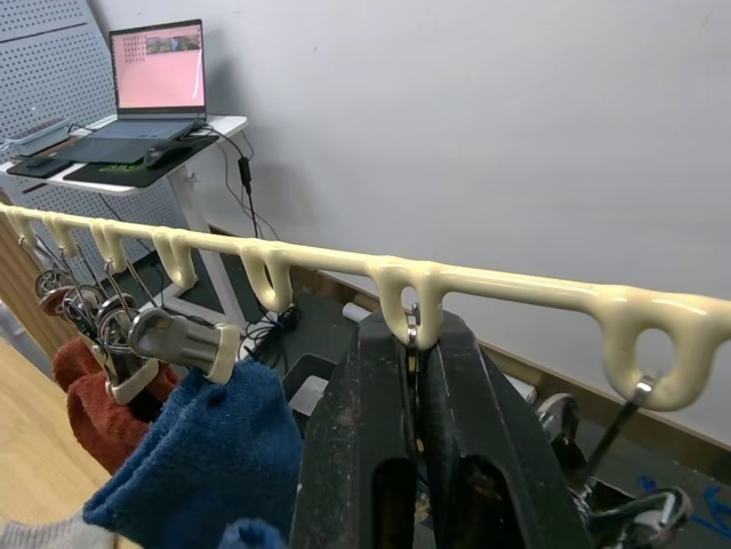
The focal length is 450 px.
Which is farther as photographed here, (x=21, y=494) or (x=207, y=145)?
(x=207, y=145)

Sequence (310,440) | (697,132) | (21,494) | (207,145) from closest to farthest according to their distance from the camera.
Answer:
1. (310,440)
2. (21,494)
3. (697,132)
4. (207,145)

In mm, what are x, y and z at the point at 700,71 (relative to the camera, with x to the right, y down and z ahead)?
(451, -270, 599)

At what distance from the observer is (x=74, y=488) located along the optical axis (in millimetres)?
344

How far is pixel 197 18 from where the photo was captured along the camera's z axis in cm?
106.4

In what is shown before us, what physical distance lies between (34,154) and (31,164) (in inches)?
3.09

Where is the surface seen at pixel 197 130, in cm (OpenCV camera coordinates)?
(-40.9, -33.6, 106.6)

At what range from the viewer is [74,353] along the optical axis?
19.2 cm

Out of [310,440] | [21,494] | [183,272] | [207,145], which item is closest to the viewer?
[310,440]

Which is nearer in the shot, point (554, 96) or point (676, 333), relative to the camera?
point (676, 333)

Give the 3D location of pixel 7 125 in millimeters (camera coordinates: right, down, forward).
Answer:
(-1014, -410, 1240)

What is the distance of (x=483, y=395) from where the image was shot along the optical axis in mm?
68

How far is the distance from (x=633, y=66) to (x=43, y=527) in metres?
0.844

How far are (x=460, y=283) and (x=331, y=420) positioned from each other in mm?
30

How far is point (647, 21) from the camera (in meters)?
0.605

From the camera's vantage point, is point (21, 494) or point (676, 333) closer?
point (676, 333)

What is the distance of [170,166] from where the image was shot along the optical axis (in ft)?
3.079

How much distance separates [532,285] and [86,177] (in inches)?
43.68

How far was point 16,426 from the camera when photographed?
41.2cm

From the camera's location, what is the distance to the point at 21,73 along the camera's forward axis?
122.8 centimetres

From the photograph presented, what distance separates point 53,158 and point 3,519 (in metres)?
1.014

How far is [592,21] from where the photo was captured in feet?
2.101

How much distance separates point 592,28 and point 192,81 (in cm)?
88.4
